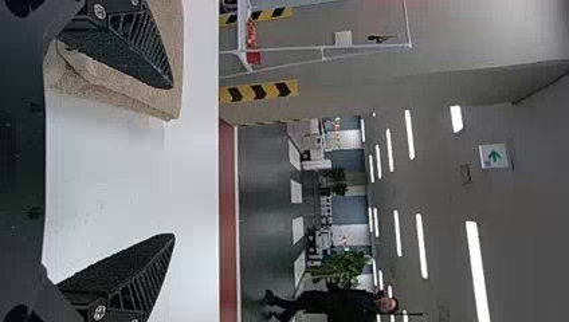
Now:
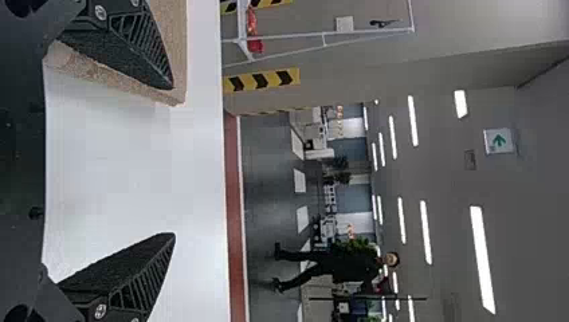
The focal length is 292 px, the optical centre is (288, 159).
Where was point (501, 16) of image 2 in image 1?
[496, 35]
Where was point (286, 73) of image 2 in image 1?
[284, 84]
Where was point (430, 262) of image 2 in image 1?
[425, 276]
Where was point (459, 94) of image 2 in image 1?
[455, 109]
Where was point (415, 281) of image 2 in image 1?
[410, 295]
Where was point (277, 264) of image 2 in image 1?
[270, 276]
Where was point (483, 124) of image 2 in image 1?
[479, 139]
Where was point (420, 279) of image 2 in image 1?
[416, 294]
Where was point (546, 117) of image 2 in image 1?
[541, 134]
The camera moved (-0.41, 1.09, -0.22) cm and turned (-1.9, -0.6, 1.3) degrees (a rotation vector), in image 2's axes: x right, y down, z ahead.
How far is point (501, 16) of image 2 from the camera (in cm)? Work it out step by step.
Match in image 1: (496, 35)
Lens distortion: small
With the camera's turn undone = (496, 35) rotated by (1.9, 0.6, -1.3) degrees = (501, 18)
Shift in y = 18 - 16 = 2 px, too small to triangulate
Depth by eye ≈ 194.1 cm
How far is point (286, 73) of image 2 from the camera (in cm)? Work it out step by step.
Match in image 1: (284, 84)
Lens distortion: small
With the camera's turn undone = (284, 84) rotated by (1.9, 0.6, -1.3) degrees = (285, 74)
Shift in x = 285 - 286 = -1 px, too small to triangulate
Depth by eye ≈ 218.7 cm
